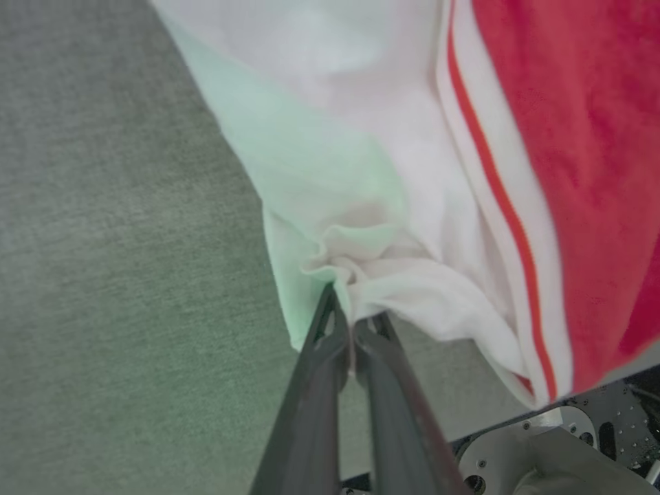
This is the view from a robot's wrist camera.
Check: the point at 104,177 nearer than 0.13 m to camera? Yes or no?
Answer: Yes.
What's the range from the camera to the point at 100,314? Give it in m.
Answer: Approx. 0.11 m.
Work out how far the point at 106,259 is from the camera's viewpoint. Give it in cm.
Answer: Approx. 11 cm.
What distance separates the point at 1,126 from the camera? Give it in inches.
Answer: Approx. 4 in.
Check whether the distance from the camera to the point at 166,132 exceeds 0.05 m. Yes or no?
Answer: Yes.
